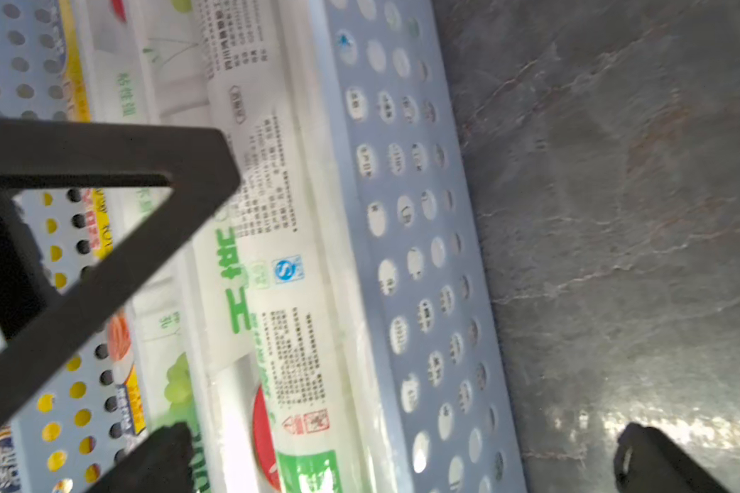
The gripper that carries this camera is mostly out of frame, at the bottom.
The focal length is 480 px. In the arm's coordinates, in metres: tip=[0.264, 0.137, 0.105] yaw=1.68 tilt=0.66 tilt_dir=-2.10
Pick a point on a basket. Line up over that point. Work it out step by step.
Basket: at (442, 401)
Where the gripper would land: (539, 317)
Error right in the picture ≈ -0.012 m
Error up in the picture ≈ -0.011 m
Picture right, in the arm's axes = (cos(yaw), sin(yaw)) = (cos(1.68), sin(1.68)) = (-0.109, 0.994)
Picture up, in the arm's axes = (-sin(yaw), cos(yaw)) = (-0.994, -0.109)
Move = error right * picture right + error up * picture up = -0.012 * (-0.109, 0.994) + (-0.011) * (-0.994, -0.109) = (0.012, -0.011) m
Target = tip + move = (0.264, 0.137) + (0.012, -0.011) = (0.276, 0.126) m
Distance to move = sqrt(0.012^2 + (-0.011)^2) = 0.016 m
Lined up already (within 0.02 m)? 0.016 < 0.02, so yes
